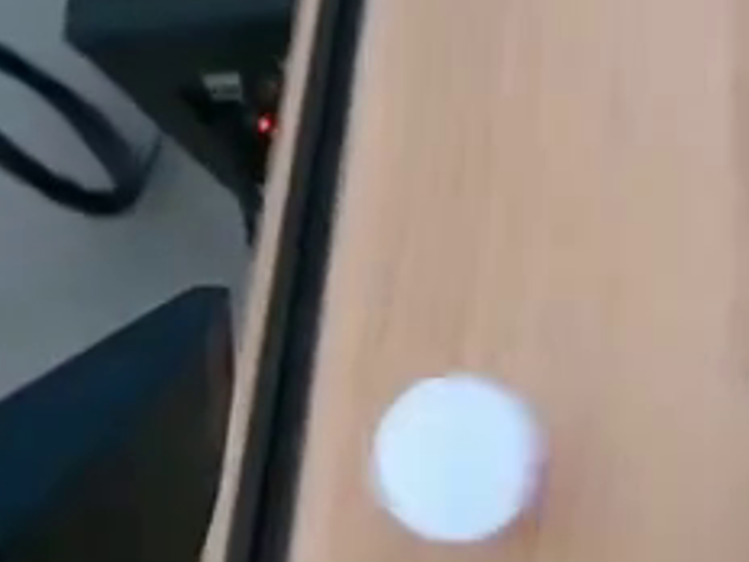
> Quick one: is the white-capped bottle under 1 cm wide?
Nope.
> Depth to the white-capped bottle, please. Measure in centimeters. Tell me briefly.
I'd say 17.2 cm.
